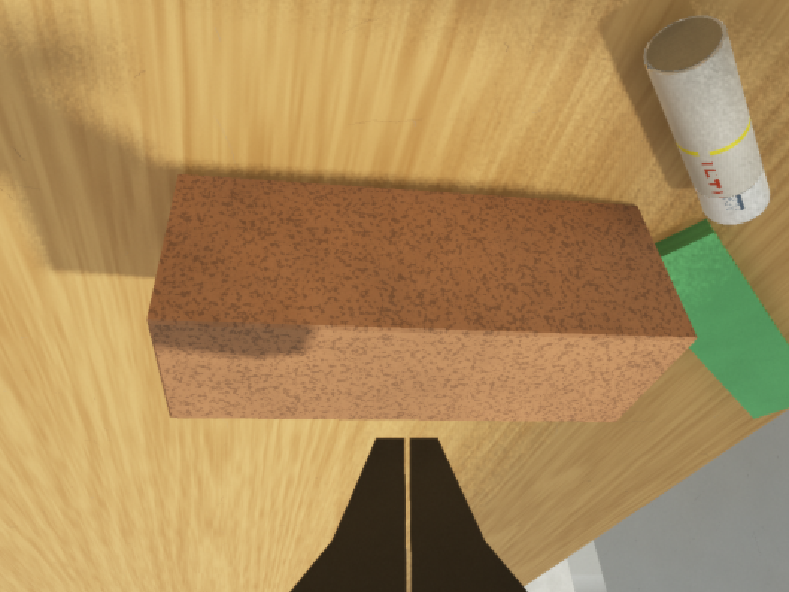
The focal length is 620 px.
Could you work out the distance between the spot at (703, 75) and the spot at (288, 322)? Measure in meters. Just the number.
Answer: 0.11
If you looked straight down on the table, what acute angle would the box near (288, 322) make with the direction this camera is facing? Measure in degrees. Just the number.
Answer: 77
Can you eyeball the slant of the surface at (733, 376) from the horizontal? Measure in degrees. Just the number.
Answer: 0
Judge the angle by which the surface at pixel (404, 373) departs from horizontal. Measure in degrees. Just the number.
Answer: 0
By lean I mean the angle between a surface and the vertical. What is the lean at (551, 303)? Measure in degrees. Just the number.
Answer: 0
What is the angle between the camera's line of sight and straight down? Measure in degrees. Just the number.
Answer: 54
